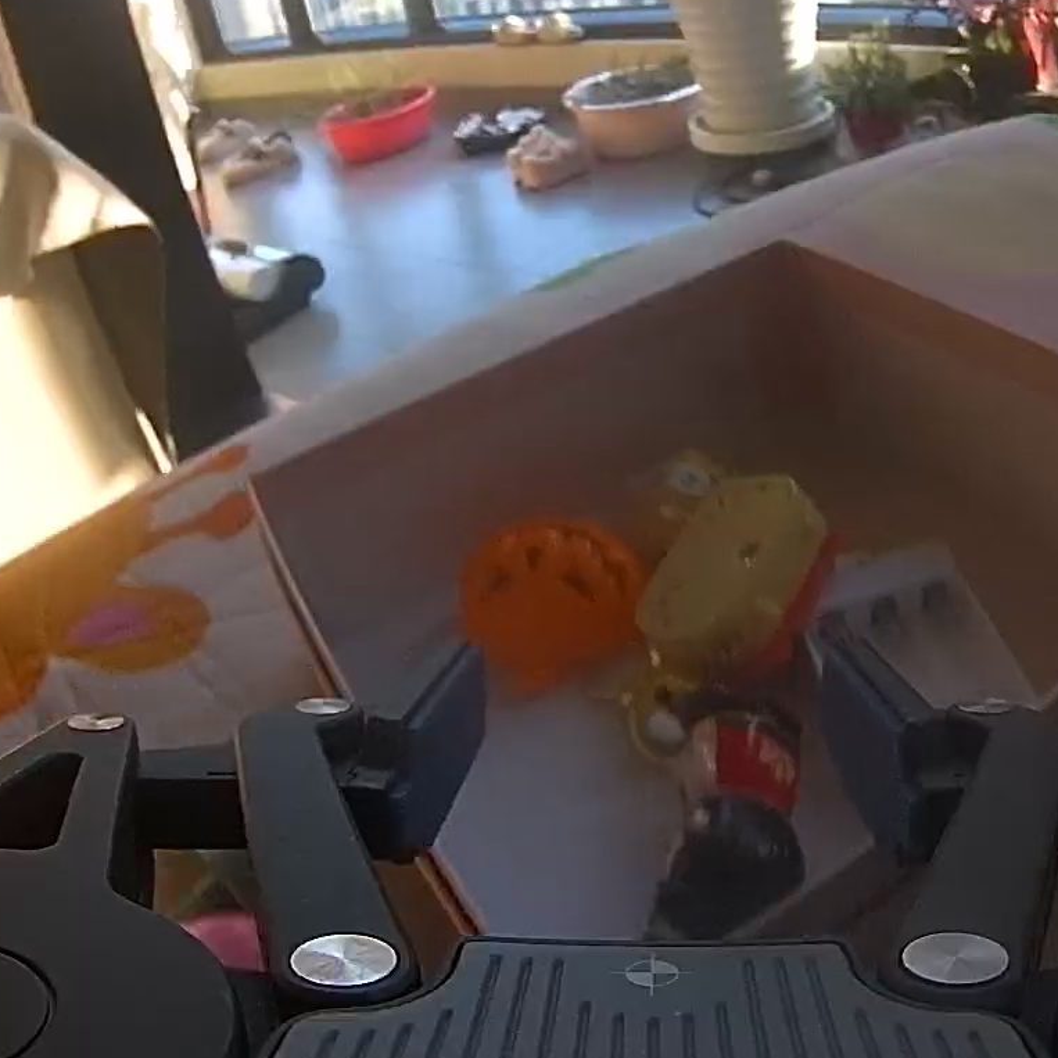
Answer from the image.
- Where in the image can you see a yellow toy?
- (734, 576)
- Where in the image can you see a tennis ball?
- The camera can't see the tennis ball from here.
